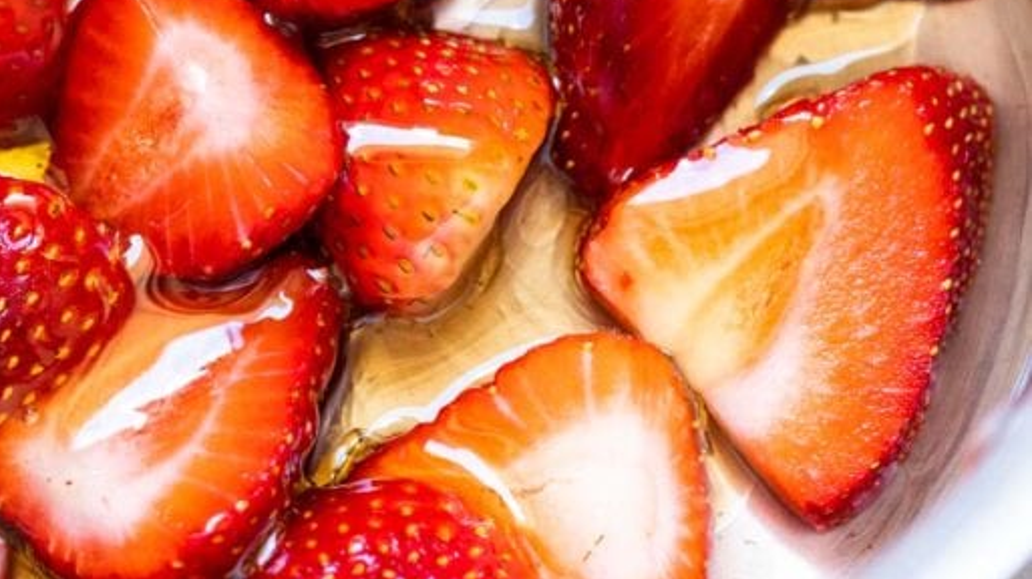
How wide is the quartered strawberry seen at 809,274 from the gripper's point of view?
Roughly 28 millimetres.
